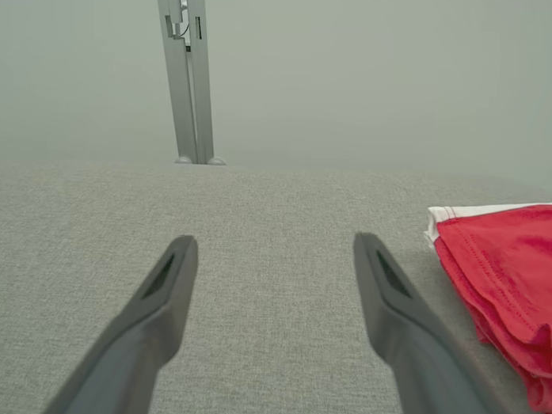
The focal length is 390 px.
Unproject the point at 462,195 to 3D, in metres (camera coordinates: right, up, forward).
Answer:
(0.213, 0.013, 0.456)

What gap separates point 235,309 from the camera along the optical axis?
28.1cm

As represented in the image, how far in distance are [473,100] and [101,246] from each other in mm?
674

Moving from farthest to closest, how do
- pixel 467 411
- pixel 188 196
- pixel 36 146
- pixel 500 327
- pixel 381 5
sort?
pixel 36 146 → pixel 381 5 → pixel 188 196 → pixel 500 327 → pixel 467 411

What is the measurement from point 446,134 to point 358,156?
16.6 centimetres

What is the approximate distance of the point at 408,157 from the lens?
78.2cm

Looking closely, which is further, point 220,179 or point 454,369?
point 220,179

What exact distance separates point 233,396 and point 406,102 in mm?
640

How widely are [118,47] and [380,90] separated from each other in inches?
19.00

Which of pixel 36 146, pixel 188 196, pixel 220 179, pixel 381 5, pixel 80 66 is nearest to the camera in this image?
pixel 188 196

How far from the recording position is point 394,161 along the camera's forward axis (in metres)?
0.79

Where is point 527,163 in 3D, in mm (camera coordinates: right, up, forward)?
(488, 84, 774)

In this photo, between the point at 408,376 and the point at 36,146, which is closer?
the point at 408,376

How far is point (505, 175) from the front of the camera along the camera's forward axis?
0.79 meters

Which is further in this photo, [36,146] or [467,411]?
[36,146]

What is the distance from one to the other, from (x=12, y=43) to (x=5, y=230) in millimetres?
546

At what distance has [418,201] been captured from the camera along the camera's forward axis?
431mm

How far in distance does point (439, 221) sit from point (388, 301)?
0.787 feet

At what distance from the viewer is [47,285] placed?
0.955ft

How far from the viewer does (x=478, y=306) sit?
25.2 centimetres

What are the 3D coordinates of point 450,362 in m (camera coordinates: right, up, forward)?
(0.031, -0.028, 0.070)

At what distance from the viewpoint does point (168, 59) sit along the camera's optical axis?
0.71 metres

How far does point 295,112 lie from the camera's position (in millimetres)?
748
